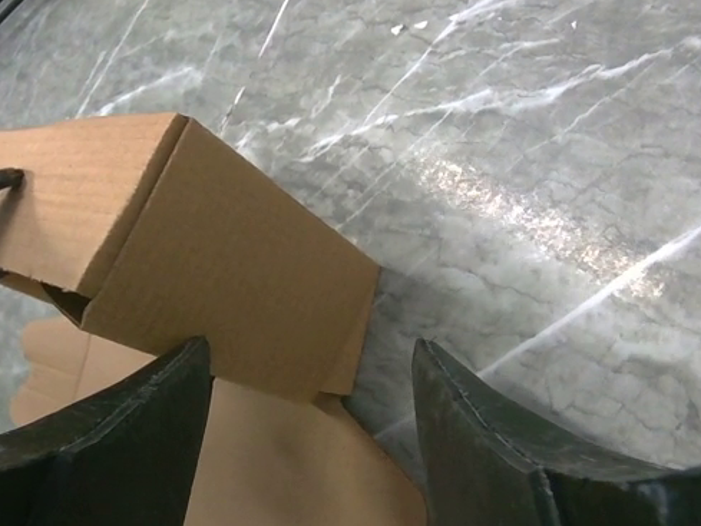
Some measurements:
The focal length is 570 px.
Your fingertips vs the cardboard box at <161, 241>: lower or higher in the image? lower
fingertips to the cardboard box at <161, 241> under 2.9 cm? no
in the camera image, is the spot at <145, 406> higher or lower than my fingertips lower
